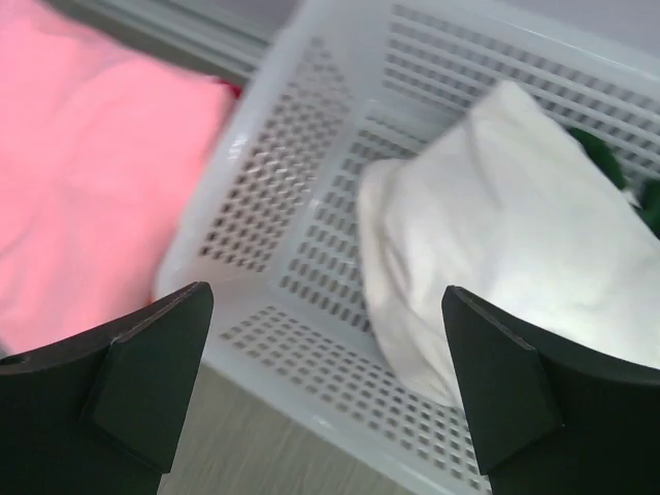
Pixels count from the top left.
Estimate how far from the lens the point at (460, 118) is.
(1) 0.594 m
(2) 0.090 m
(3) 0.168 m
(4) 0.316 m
4
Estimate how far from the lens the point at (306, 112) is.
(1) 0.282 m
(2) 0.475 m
1
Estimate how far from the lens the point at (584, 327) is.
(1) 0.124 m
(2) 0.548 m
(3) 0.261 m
3
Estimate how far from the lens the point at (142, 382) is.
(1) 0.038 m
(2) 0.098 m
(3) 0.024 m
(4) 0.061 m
2
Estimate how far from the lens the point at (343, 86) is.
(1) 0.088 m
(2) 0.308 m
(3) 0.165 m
2
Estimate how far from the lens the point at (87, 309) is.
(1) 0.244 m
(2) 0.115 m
1
